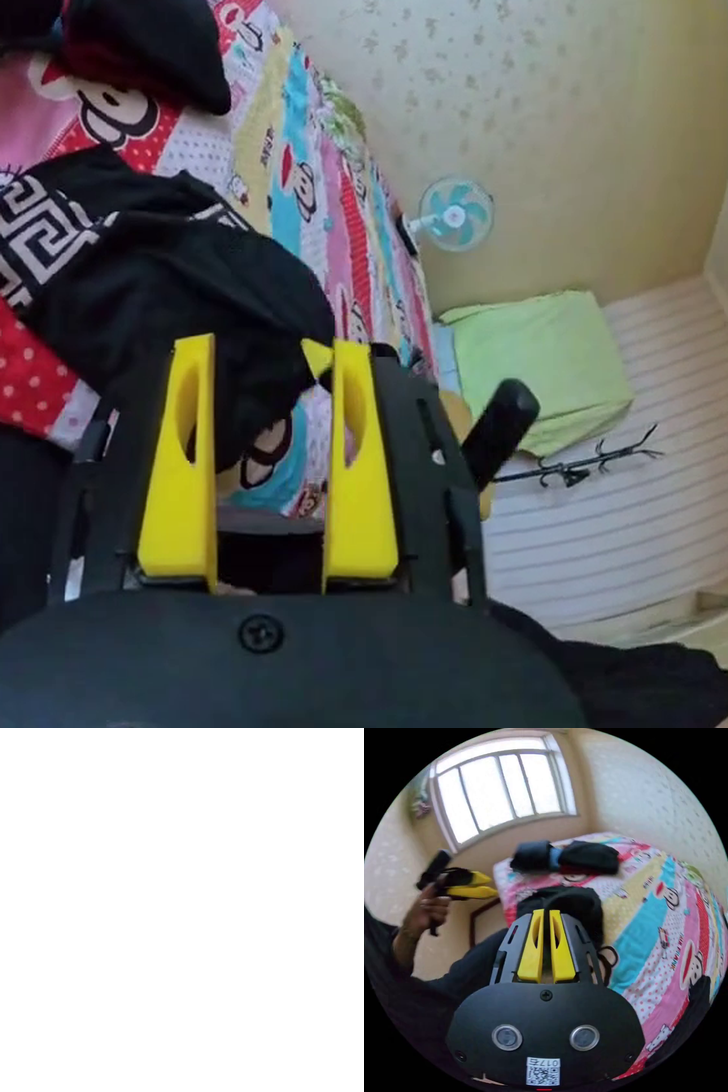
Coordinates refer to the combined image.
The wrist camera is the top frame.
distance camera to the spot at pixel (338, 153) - 1.1 metres.
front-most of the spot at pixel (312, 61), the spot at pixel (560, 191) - The spot at pixel (312, 61).
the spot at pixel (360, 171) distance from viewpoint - 1.3 metres.
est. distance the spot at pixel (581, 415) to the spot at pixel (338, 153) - 2.1 metres.
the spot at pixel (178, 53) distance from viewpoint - 0.3 metres.
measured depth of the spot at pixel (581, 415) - 2.2 metres.
